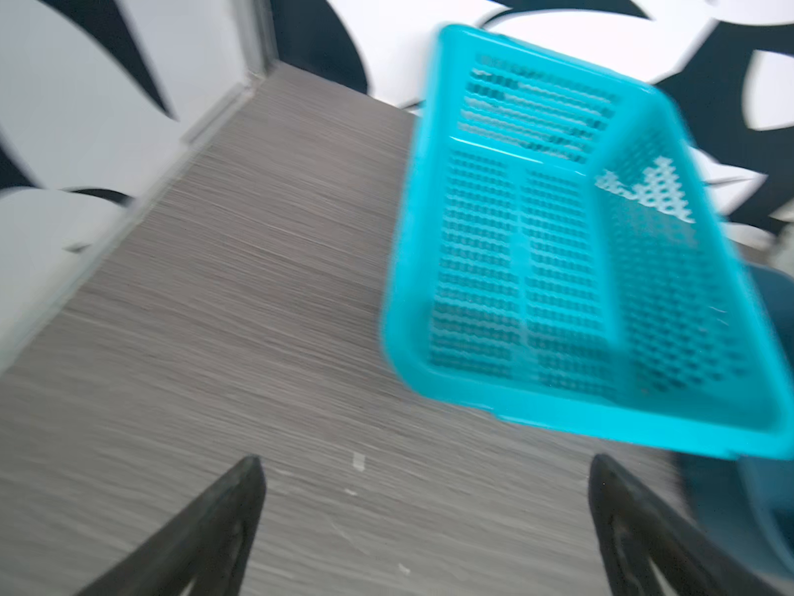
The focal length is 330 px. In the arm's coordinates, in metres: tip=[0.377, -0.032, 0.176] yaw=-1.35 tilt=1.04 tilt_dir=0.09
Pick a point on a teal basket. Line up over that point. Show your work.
Teal basket: pixel (574, 313)
Spot straight below the gripper: (370, 496)
Gap right in the picture ~ 0.188 m
Gap up in the picture ~ 0.145 m
Picture right, in the arm's axes = (cos(yaw), sin(yaw)) = (cos(-1.35), sin(-1.35)) = (0.219, -0.976)
Picture up, in the arm's axes = (-sin(yaw), cos(yaw)) = (0.976, 0.219)
Move = gap right * picture right + gap up * picture up = 0.188 * (0.219, -0.976) + 0.145 * (0.976, 0.219) = (0.183, -0.152) m
Goal = tip + move = (0.377, -0.032) + (0.183, -0.152) = (0.560, -0.184) m
Length of the move = sqrt(0.183**2 + (-0.152)**2) = 0.238 m
Lined up before the move (within 0.02 m)? 0.238 >= 0.02, so no
